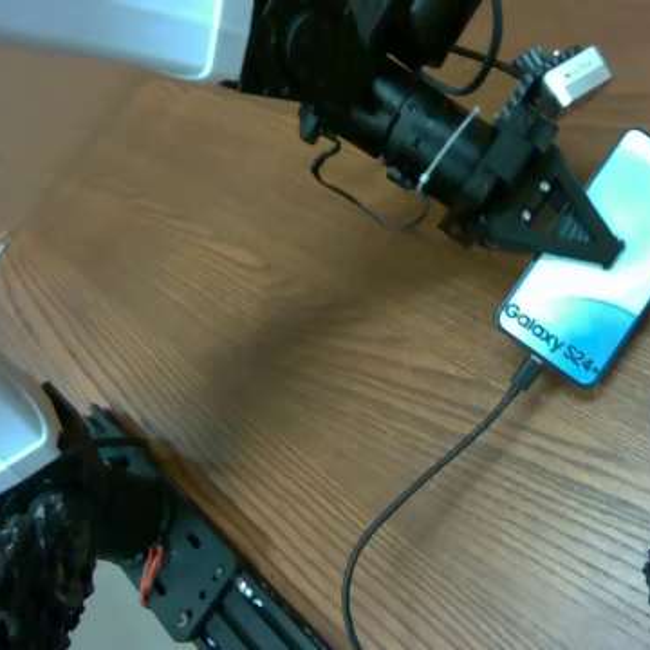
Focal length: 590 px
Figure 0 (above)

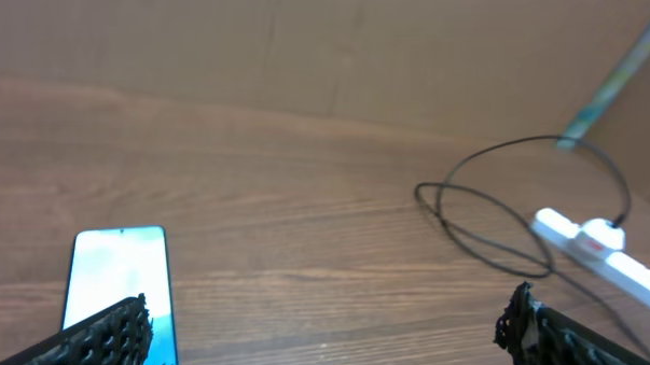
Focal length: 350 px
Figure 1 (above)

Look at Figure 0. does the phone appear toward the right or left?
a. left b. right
b
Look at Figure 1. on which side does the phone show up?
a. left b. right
a
